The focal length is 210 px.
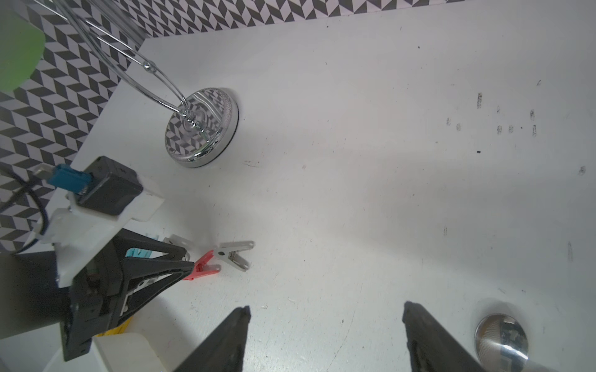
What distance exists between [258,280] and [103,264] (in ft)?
0.490

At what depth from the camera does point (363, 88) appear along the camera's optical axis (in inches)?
12.16

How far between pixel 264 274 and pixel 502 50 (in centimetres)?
40.4

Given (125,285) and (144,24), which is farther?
(144,24)

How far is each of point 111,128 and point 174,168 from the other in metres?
0.251

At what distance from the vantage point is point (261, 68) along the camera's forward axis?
38.9 cm

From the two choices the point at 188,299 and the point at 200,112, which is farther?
the point at 200,112

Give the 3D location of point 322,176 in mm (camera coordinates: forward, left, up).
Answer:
(281, -22, 19)

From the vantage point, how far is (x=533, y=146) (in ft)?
0.733

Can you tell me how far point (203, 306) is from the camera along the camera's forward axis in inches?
10.58

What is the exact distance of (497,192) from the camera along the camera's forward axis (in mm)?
219

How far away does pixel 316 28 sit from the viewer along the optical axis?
15.04 inches

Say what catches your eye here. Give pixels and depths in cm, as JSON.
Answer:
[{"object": "red clothespin", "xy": [202, 267], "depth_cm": 28.4}]

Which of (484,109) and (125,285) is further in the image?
(484,109)

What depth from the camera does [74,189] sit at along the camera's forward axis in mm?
154

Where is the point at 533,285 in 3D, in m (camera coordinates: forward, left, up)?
(0.188, -0.205, -0.080)

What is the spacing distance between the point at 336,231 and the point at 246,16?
457mm

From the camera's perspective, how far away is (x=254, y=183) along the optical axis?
30.9 cm
